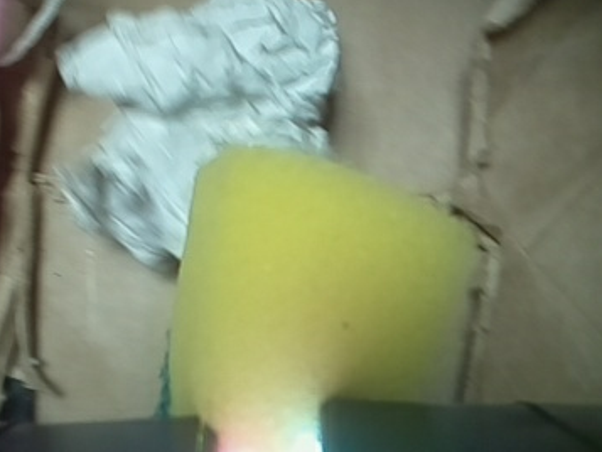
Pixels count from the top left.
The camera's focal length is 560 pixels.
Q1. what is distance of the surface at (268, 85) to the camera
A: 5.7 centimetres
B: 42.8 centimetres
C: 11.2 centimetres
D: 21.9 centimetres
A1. C

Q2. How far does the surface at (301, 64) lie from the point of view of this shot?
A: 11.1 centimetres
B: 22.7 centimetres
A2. A

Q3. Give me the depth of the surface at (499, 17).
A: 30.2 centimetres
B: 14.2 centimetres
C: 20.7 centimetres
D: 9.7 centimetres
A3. B

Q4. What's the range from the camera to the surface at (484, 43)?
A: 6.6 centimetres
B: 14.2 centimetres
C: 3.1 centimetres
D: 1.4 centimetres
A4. B

